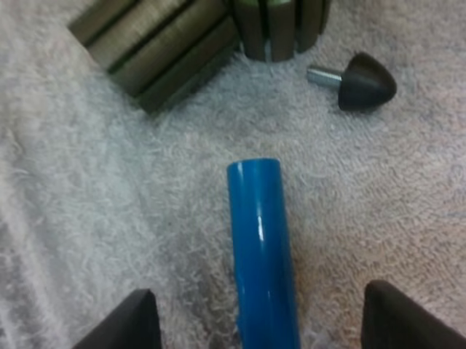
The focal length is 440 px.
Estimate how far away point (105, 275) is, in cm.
15.5
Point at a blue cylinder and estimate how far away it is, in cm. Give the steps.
Pixel: (267, 319)
Endpoints: (234, 258), (289, 252)
Size in pixels = √((289 − 234)² + (258 − 252)²) = 55 px
True size ≈ 1.7 cm
Distance from the camera = focal length × true size ÷ size in pixels = 440 × 1.7 ÷ 55 = 13.6 cm
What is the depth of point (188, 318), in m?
0.15
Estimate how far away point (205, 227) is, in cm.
15.4
